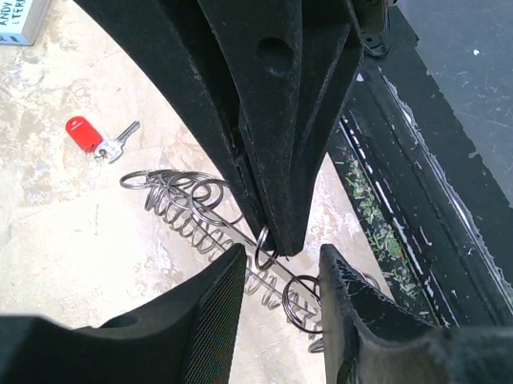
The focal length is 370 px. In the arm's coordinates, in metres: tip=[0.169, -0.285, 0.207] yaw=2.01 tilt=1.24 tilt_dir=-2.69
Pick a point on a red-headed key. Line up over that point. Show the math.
Red-headed key: at (79, 128)
Going straight down, the gripper lands at: (282, 255)
Gap right in the picture ≈ -0.229 m
Gap up in the picture ≈ 0.178 m
Picture right, in the arm's axes = (cos(yaw), sin(yaw)) = (cos(2.01), sin(2.01)) = (-0.425, 0.905)
Picture up, in the arm's axes = (-sin(yaw), cos(yaw)) = (-0.905, -0.425)
Move = gap right × picture right + gap up × picture up = -0.229 × (-0.425, 0.905) + 0.178 × (-0.905, -0.425) = (-0.064, -0.283) m
Target = tip + move = (0.169, -0.285) + (-0.064, -0.283) = (0.105, -0.568) m
Length of the move = √((-0.064)² + (-0.283)²) = 0.290 m
Lined up already (within 0.02 m)? 0.290 ≥ 0.02, so no
